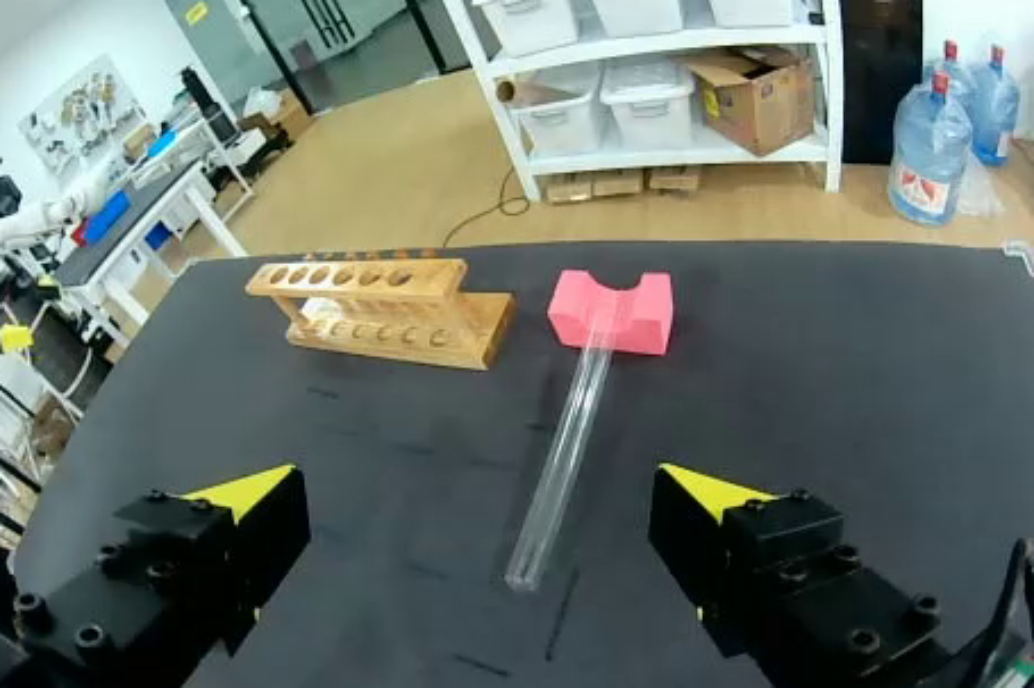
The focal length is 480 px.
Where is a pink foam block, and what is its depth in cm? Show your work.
Pixel: (639, 330)
Endpoints: (548, 310), (671, 313)
Size in pixels = √((671 − 548)² + (313 − 310)²) = 123 px
True size ≈ 8.4 cm
Distance from the camera = focal length × true size ÷ size in pixels = 480 × 8.4 ÷ 123 = 32.8 cm
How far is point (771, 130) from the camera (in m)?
1.256
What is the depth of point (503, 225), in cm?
183.8
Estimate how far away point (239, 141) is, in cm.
325.7
